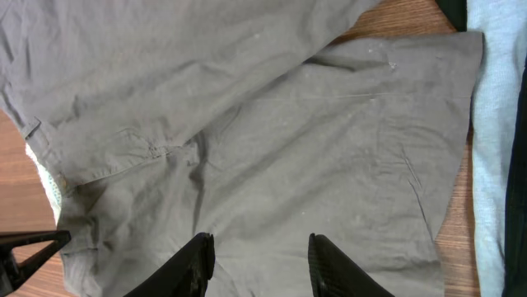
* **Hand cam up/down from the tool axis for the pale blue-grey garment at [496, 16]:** up
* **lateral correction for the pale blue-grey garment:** right
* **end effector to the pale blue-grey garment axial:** 122 mm
